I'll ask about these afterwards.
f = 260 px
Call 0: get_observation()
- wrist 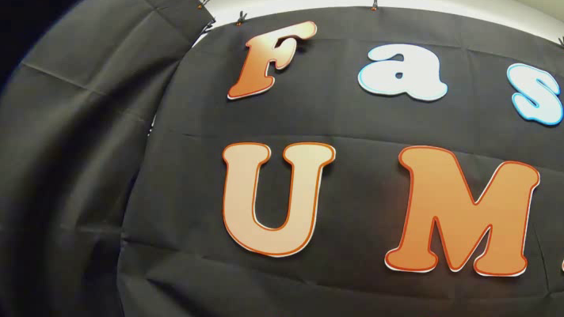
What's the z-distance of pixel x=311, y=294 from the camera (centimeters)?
52.1cm.
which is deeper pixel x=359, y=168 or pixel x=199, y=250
Pixel x=199, y=250.
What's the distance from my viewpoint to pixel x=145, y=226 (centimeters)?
76.7cm.
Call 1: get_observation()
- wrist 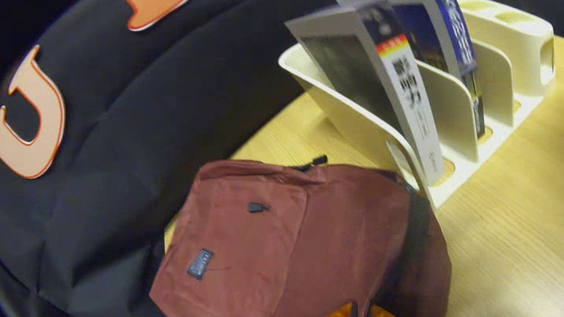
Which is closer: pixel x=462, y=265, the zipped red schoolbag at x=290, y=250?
Pixel x=462, y=265.
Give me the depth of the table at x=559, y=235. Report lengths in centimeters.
12.5cm.
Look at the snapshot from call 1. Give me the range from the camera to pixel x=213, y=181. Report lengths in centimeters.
40.6cm.
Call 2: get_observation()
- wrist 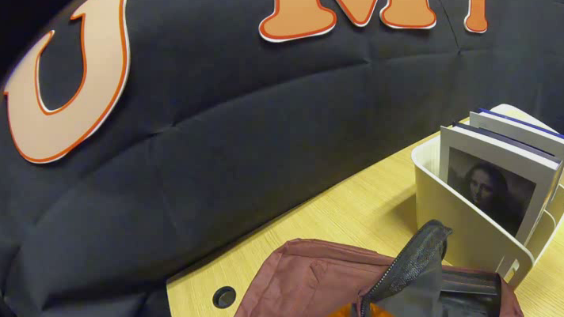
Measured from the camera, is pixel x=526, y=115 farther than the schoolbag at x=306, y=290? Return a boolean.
True
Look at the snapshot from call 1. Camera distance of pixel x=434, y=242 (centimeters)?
18.2cm.
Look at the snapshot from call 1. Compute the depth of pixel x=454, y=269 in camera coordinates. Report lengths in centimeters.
18.5cm.
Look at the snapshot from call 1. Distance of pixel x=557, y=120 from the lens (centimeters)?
18.8cm.
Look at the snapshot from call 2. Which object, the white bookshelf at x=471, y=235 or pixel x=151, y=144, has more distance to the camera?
Pixel x=151, y=144.
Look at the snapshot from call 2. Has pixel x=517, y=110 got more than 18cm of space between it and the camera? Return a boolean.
True
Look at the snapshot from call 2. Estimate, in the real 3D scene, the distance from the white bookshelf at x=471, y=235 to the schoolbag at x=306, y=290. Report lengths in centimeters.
24.5cm.
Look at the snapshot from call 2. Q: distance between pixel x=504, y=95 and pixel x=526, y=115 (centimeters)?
48.5cm.
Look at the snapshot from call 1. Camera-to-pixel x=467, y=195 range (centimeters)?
22.6cm.
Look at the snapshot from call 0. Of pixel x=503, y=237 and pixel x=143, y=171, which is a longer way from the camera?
Pixel x=143, y=171.
